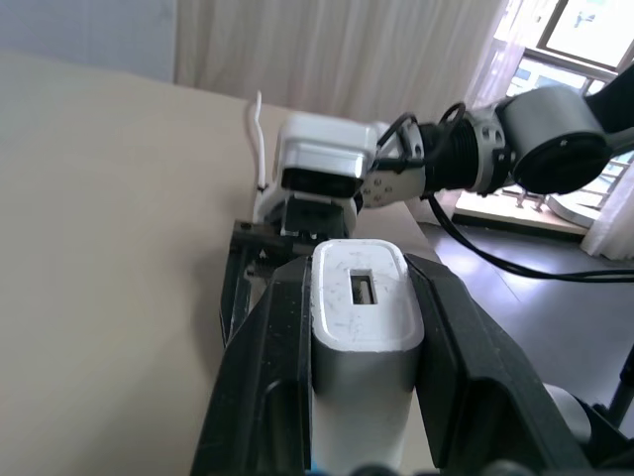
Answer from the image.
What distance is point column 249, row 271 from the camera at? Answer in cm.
22.7cm.
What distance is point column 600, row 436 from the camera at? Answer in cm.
37.7cm.
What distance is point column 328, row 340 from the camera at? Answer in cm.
7.3cm.
